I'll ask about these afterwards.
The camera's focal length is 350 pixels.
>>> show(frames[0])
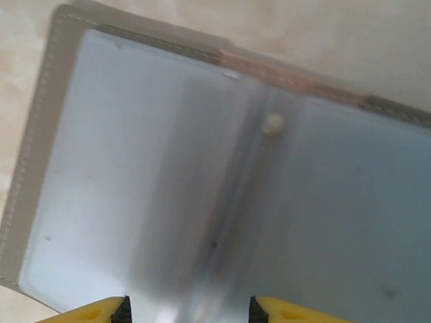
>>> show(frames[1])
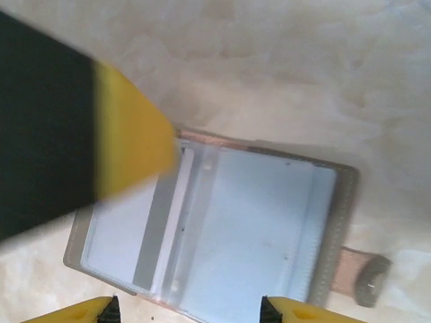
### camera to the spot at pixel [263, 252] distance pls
Approx. 17.8 cm.

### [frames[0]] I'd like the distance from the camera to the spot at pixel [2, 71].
Approx. 12.8 cm.

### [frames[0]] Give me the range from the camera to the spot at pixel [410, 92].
Approx. 10.0 cm.

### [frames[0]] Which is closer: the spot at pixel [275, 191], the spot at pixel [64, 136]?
The spot at pixel [275, 191].

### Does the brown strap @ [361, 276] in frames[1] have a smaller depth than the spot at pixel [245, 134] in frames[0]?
No.

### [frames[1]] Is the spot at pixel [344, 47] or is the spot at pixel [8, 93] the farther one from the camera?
The spot at pixel [344, 47].

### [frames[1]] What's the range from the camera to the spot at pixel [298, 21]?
Approx. 20.2 cm.

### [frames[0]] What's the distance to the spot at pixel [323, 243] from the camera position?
Approx. 9.7 cm.

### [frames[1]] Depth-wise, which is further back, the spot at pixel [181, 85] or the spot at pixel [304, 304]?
The spot at pixel [181, 85].

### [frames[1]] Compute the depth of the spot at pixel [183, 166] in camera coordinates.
Approx. 20.2 cm.

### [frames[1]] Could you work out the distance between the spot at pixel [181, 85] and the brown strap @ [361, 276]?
Approx. 14.7 cm.

